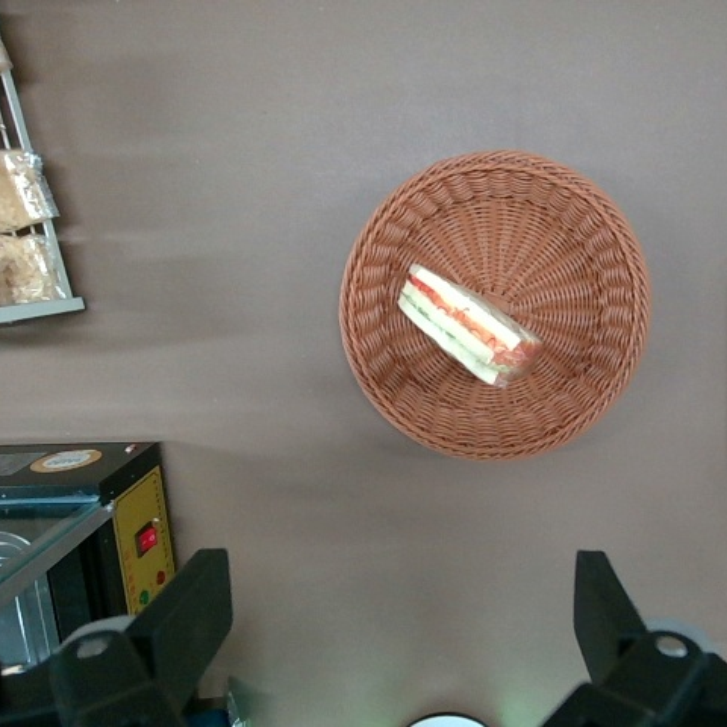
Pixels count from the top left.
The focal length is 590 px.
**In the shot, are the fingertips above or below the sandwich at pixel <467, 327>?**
below

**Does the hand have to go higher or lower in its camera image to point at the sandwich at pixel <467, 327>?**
up

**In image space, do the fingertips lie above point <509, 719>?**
yes

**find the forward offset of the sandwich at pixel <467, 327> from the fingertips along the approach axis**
36.1 centimetres

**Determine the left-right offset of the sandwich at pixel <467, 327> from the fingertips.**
right 2.8 centimetres

